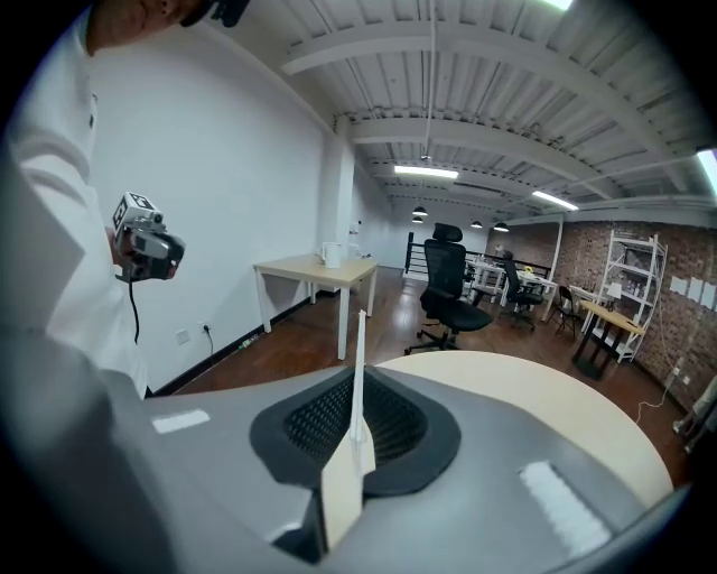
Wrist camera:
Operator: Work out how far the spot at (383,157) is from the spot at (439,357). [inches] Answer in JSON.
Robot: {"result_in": 179.1}
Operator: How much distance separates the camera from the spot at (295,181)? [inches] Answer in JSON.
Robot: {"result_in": 67.8}
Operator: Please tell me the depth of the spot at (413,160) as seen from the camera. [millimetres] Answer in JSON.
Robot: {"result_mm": 3438}
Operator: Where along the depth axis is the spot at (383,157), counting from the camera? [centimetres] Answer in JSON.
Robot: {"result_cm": 354.5}
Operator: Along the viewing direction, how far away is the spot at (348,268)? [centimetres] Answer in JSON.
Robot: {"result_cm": 153.5}
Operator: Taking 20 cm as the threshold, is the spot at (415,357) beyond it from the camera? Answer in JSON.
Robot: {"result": true}
